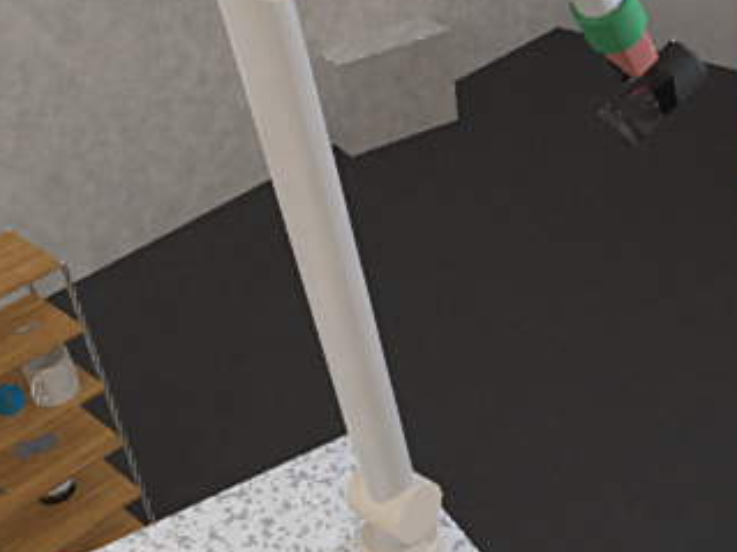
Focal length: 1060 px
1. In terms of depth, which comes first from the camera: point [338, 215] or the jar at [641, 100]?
Point [338, 215]
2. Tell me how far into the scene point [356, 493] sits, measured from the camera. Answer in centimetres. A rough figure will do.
120 cm
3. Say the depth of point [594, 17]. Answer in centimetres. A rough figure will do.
117 cm
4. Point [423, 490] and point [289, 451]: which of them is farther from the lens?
Point [289, 451]
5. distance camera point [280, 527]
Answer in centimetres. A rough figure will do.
132 cm
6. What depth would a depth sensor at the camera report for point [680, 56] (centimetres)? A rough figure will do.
131 cm
